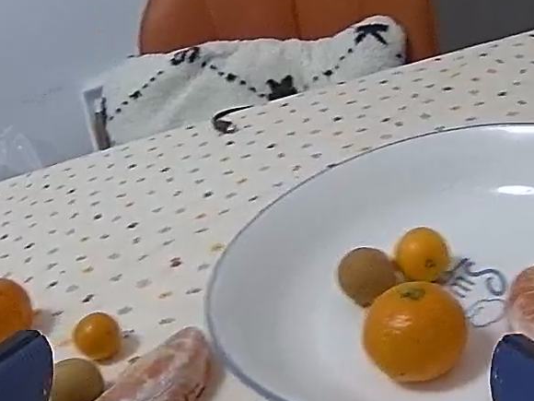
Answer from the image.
Query: Would it be false to say the orange near 414,335 is to the left of the brown round fruit near 76,384 from the camera's view?
Result: Yes
Query: To centre the orange near 414,335 in view, should the wrist camera pan left or right?
Result: Right
